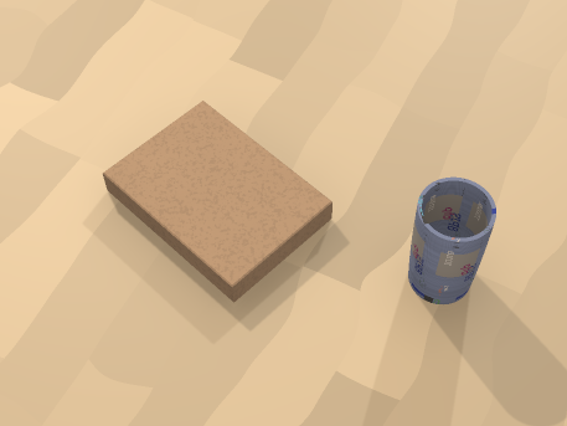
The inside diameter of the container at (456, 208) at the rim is 3.5 cm.
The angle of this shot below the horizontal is 55 degrees.
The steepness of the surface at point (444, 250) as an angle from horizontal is 90 degrees.
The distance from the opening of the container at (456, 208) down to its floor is 6.3 cm.
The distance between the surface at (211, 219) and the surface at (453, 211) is 13.3 cm.
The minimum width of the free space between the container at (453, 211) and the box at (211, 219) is 5.3 cm.
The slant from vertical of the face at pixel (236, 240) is 90 degrees.
